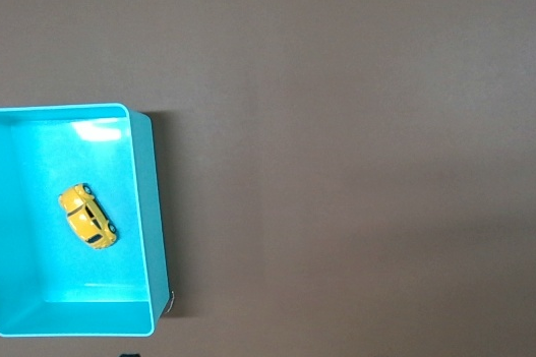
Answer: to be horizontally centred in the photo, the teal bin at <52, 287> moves right.
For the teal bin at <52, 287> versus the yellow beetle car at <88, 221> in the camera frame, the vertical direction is down.
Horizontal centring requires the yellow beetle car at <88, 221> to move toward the right.
